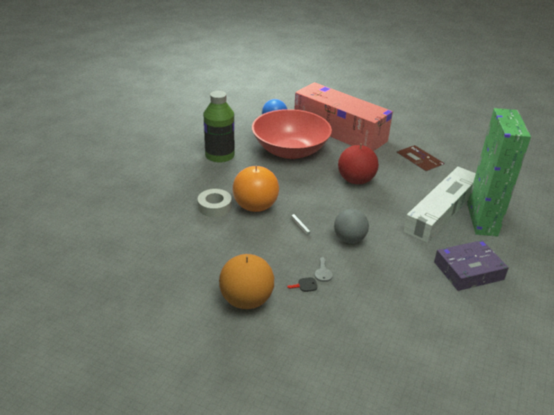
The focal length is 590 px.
1. How far off is the key located at x=305, y=284 from whoever took this picture? Round it.
From the viewpoint of this photo, the key located at x=305, y=284 is 0.89m away.
2. I'm checking: the box located at x=440, y=205 further than 0.8m from the camera? Reply YES or NO.
YES.
3. Estimate the camera's range to pixel x=476, y=233. Round it.
From the lens, pixel x=476, y=233 is about 1.00m away.
4. What's the z-distance of pixel x=331, y=124 from the camera? Round it.
In camera coordinates, pixel x=331, y=124 has a depth of 1.24m.
